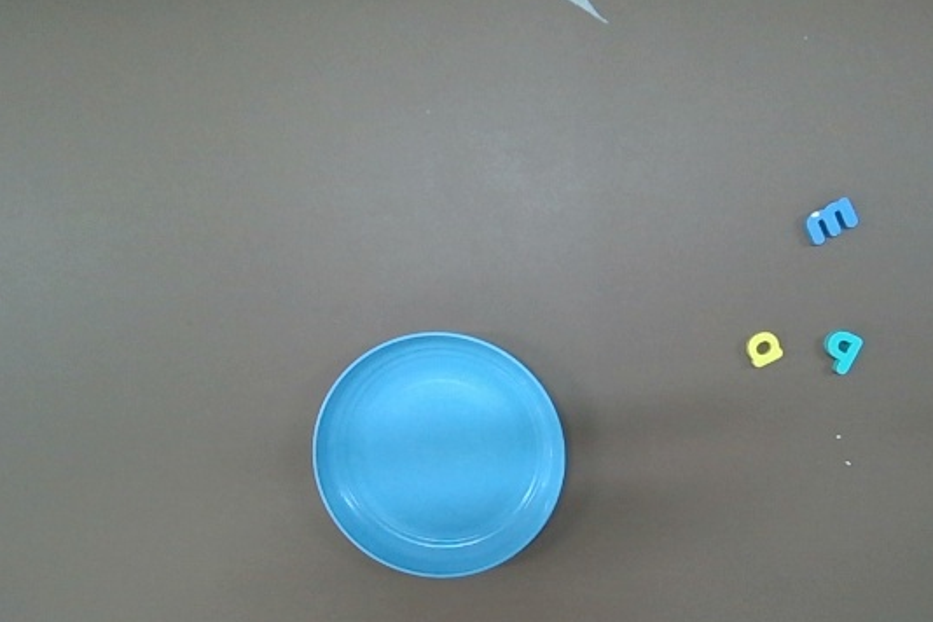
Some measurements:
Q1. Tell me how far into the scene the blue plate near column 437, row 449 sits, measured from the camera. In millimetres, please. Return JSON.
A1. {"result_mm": 546}

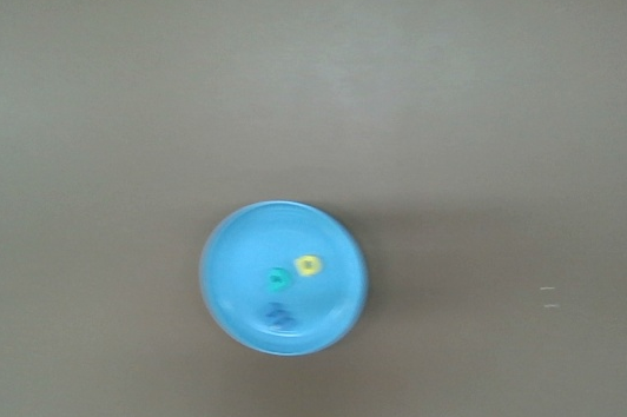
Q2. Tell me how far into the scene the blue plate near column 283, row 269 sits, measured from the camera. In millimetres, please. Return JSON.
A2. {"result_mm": 568}

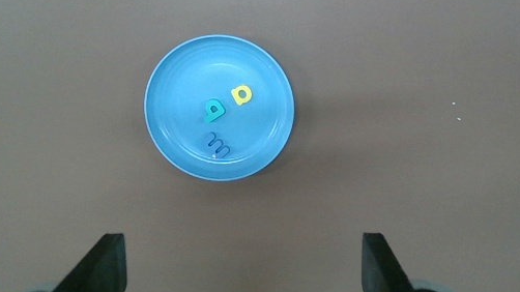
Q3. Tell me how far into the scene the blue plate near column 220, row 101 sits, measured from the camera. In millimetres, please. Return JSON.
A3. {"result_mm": 547}

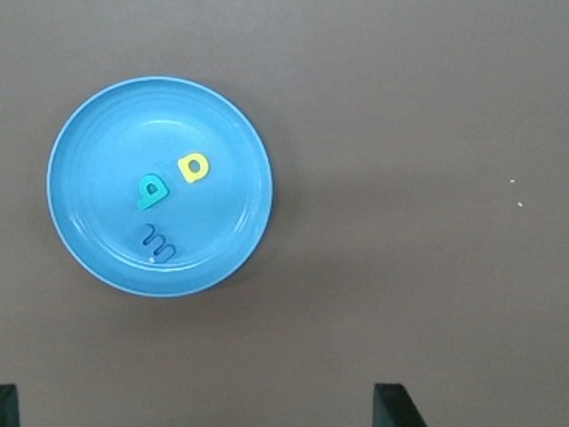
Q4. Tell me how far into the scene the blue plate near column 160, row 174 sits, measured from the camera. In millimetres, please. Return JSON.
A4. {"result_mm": 543}

